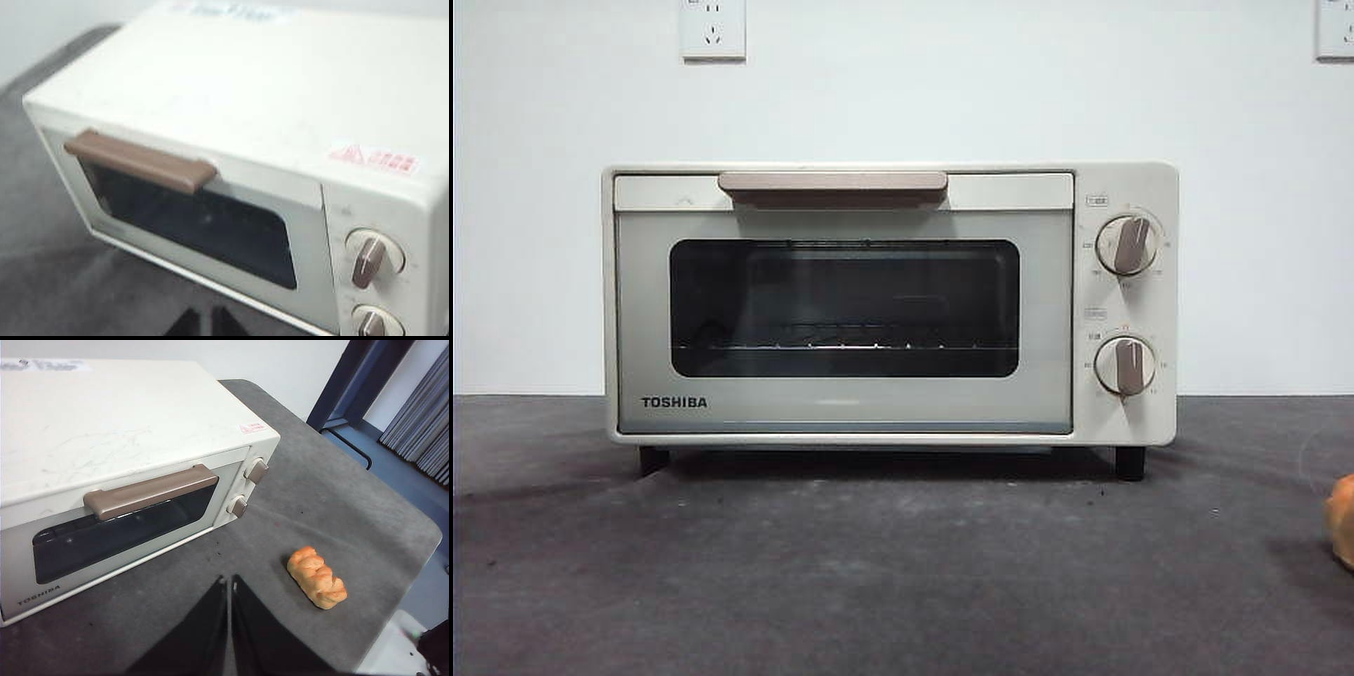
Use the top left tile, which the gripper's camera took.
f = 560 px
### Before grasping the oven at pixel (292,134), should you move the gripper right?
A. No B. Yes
B. Yes

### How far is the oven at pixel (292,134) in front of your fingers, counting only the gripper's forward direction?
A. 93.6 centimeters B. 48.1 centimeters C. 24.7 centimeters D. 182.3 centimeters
C. 24.7 centimeters

